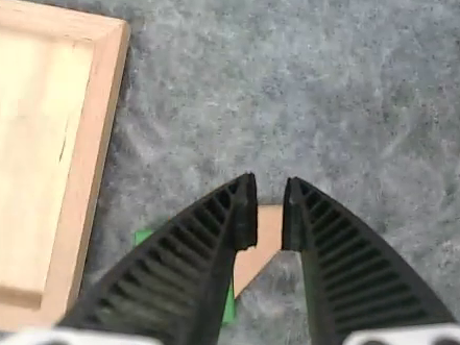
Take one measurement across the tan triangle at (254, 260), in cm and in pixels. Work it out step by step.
True span ≈ 3.8 cm
Endpoints: (239, 294), (279, 206)
Apparent span = √((279 - 239)² + (294 - 206)²) = 97 px
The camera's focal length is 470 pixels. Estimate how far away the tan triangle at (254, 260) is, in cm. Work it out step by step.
Depth = focal length · true span / apparent span = 470 · 3.8 / 97 = 18.4 cm
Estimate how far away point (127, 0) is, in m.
0.193
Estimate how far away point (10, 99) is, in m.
0.184
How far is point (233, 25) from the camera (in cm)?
19.5
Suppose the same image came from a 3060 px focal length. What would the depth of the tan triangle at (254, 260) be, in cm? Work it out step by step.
Depth = focal length · true span / apparent span = 3060 · 3.8 / 97 = 119.9 cm
